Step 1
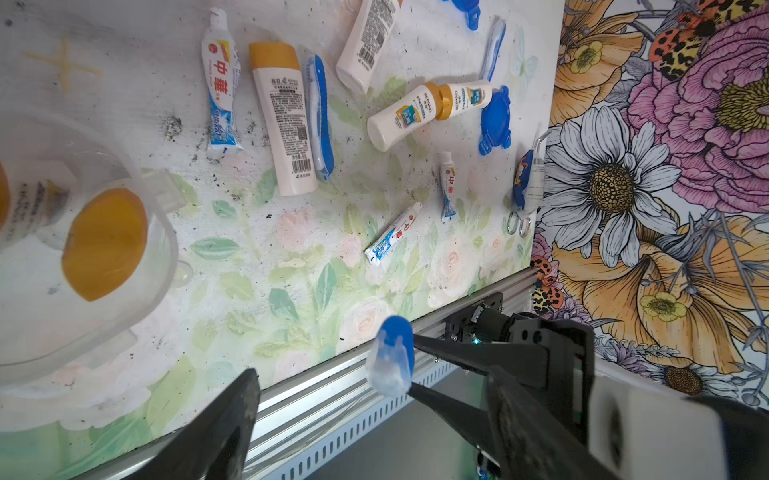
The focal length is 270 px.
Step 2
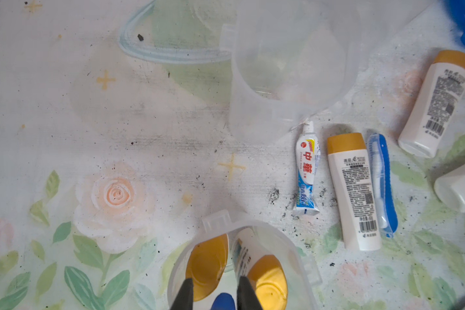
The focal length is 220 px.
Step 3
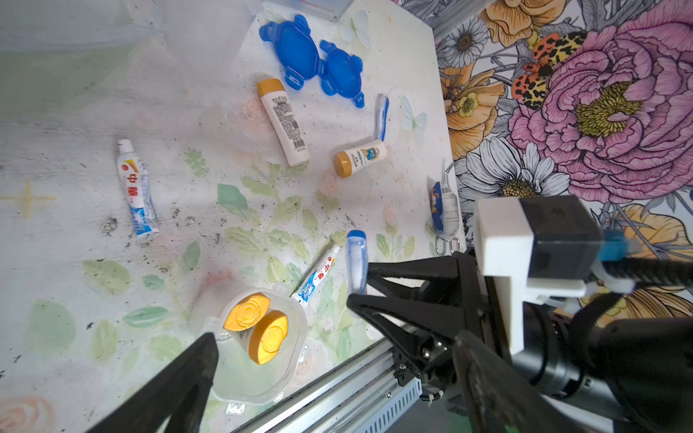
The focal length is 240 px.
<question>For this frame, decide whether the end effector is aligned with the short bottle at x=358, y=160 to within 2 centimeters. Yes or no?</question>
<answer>no</answer>
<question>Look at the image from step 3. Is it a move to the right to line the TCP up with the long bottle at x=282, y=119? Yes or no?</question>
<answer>no</answer>
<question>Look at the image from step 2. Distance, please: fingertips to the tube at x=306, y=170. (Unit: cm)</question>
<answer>Roughly 18.3 centimeters.</answer>
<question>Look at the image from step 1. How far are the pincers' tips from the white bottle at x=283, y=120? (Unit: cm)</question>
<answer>It's 21.0 centimeters.</answer>
